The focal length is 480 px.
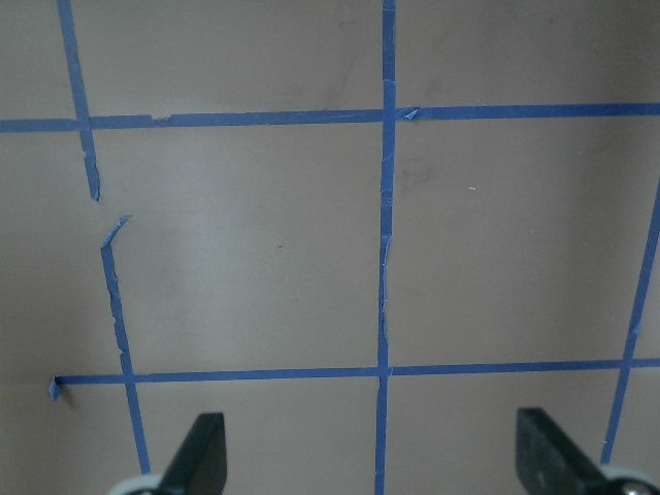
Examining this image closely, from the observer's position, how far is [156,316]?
1.427 feet

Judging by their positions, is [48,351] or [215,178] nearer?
[215,178]

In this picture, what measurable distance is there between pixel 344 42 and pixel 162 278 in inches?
9.85

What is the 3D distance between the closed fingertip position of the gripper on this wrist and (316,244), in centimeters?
26.4

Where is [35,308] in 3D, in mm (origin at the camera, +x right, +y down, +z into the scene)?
(-266, 54, 429)

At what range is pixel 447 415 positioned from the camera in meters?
0.48

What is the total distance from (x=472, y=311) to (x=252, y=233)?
21.3 cm

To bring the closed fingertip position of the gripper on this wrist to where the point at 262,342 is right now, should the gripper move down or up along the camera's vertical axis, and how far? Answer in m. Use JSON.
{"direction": "down", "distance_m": 0.030}

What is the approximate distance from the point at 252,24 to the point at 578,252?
0.33m

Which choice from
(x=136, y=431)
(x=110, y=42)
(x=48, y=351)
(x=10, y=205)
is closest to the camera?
(x=110, y=42)

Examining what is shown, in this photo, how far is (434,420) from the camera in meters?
0.48

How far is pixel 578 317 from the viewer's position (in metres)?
0.45

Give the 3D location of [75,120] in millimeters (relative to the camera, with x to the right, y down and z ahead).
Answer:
(-202, -102, 377)

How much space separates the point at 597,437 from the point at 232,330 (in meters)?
0.39

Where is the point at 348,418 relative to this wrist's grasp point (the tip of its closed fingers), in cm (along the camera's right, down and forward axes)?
(0.4, 11.1, 31.6)

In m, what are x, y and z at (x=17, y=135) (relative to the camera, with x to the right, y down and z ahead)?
(-0.250, -0.090, 0.380)

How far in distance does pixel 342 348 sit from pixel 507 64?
0.918 ft

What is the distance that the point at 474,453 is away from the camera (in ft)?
1.62

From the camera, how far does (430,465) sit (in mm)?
499

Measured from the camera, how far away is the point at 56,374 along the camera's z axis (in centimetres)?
45.2

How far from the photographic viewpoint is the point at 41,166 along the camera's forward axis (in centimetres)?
38.8

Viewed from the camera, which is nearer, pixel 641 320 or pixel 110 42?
pixel 110 42

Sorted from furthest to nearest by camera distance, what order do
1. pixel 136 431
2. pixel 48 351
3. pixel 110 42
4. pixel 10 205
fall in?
pixel 136 431 > pixel 48 351 > pixel 10 205 > pixel 110 42

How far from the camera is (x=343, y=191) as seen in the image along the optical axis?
401 mm

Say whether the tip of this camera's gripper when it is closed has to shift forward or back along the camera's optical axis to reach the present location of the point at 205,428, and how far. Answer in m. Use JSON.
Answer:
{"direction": "back", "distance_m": 0.027}

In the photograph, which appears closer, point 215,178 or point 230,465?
point 215,178

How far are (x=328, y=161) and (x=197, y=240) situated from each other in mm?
132
